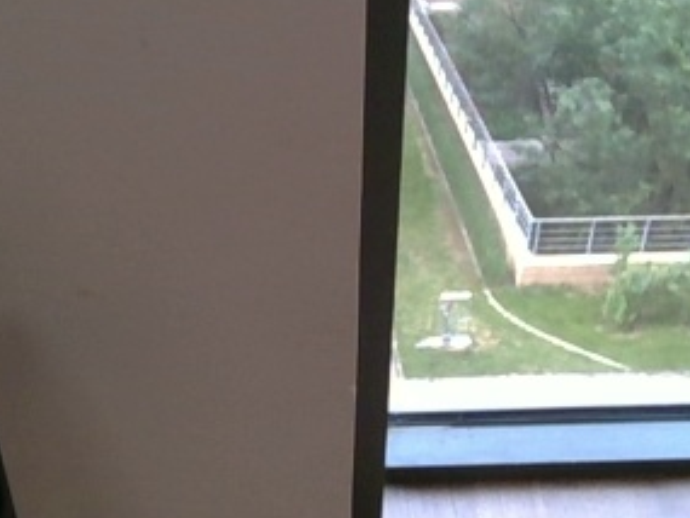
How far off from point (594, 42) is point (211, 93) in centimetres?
52.2

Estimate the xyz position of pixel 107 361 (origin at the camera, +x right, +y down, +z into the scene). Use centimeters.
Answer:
(-15.1, 6.6, 60.3)

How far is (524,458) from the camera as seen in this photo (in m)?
1.138

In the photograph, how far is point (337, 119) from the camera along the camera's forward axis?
0.546 meters

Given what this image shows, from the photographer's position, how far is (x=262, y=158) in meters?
0.552

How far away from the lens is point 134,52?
1.685 ft

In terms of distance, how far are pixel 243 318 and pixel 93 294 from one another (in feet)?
0.307

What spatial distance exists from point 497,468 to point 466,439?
0.056 metres

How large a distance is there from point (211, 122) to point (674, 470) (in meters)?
0.851

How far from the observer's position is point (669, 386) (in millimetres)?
1192

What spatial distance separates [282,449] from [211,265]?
0.155 metres

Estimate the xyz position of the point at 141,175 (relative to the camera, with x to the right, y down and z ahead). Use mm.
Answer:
(-116, -47, 547)

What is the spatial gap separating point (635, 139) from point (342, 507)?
52.5 centimetres

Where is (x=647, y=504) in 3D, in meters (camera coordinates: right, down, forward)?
(0.351, 0.286, 1.118)

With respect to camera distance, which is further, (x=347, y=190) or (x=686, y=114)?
(x=686, y=114)

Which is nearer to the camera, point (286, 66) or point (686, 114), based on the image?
point (286, 66)

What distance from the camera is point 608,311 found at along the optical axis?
1133 millimetres

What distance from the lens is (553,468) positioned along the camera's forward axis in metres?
1.141

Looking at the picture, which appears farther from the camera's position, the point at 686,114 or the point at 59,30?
the point at 686,114

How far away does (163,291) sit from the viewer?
1.921ft

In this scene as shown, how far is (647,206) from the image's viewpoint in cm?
105.8
